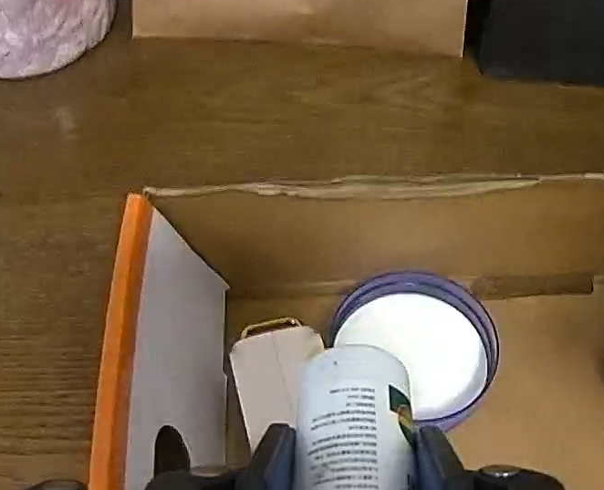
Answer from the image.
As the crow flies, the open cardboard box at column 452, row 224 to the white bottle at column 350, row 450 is one hundred forty-nine millimetres.
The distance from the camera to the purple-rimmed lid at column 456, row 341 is two hundred seventy-three millimetres.
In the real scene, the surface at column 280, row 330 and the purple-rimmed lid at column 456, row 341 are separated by seventy-eight millimetres, point to point.
